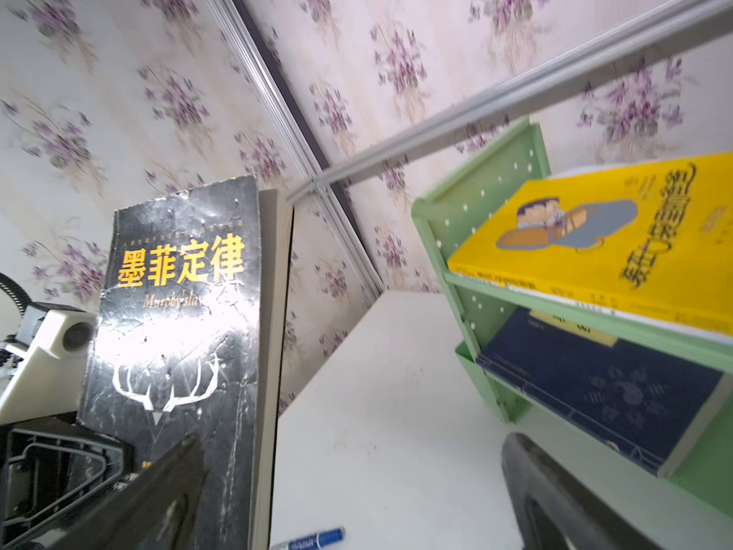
If the yellow cartoon-man book at (658,241) marks the destination, how far should the cover at (175,346) travel left/right, up/down and forward/back as the camera sees it?
(a) 320 millimetres left; 65 millimetres up; 5 millimetres forward
(b) 320 millimetres right; 65 millimetres up; 5 millimetres forward
(c) 320 millimetres left; 65 millimetres down; 5 millimetres forward
(d) 320 millimetres right; 65 millimetres down; 5 millimetres forward
(b)
From the camera's view, to reach the cover at (175,346), which way must the blue swirl book at (645,399) travel horizontally?
(a) left
(b) right
(a)
As seen in the frame, should the yellow cartoon-man book at (658,241) be carried up or down to reach the blue swirl book at (645,399)?
(a) up
(b) down
(b)
